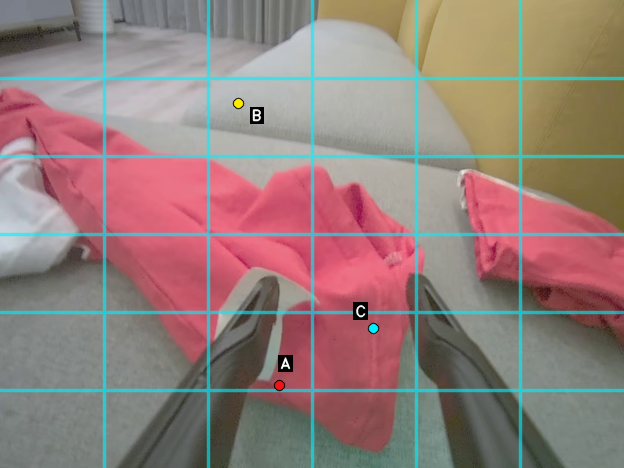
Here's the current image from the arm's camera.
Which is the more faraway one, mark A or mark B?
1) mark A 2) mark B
2)
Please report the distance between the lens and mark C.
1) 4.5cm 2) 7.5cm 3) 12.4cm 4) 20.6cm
3)
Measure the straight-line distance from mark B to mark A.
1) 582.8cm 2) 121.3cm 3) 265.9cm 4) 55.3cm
4)
